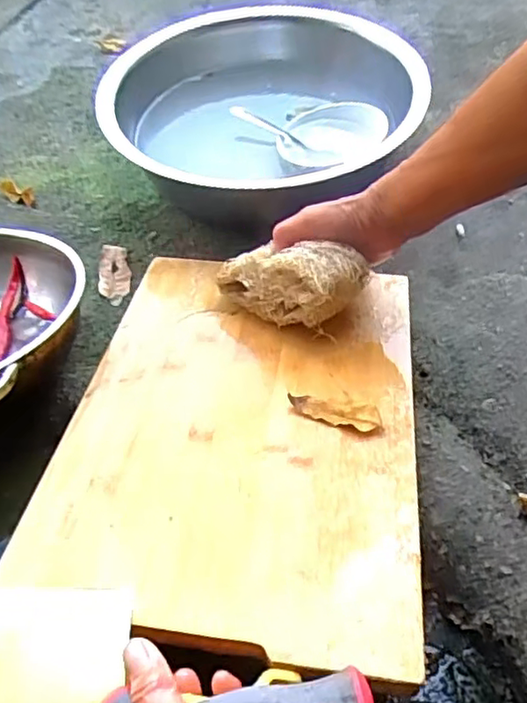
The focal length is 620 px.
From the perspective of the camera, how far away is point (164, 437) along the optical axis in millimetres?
469

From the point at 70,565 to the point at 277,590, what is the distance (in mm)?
129

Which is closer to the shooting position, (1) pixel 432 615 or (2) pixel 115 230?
(1) pixel 432 615

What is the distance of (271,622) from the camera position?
1.191 ft

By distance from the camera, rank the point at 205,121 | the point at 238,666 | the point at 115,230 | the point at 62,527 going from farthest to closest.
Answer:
the point at 205,121 → the point at 115,230 → the point at 62,527 → the point at 238,666

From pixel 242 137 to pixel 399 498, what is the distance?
496mm

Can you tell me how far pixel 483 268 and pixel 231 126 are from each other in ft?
1.14

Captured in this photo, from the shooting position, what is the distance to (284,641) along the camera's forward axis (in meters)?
0.35

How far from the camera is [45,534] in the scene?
0.41 meters

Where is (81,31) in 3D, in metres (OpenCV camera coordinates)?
(-0.288, -0.506, 0.982)

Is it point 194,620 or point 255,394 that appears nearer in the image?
point 194,620

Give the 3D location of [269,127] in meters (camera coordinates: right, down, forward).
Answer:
(0.007, -0.261, 0.722)

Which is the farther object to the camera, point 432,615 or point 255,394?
point 255,394

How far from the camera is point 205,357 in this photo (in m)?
0.53

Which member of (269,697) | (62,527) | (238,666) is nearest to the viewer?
(269,697)

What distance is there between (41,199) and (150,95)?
0.18 metres

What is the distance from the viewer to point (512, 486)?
482mm

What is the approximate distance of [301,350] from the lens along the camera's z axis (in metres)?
0.53

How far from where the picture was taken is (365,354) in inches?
21.14

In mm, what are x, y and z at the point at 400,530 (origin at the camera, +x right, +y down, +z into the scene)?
(89, 116, 405)

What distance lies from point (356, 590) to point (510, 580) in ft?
0.41

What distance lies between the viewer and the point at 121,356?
0.53 metres

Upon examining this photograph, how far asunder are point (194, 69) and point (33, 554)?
2.042 feet
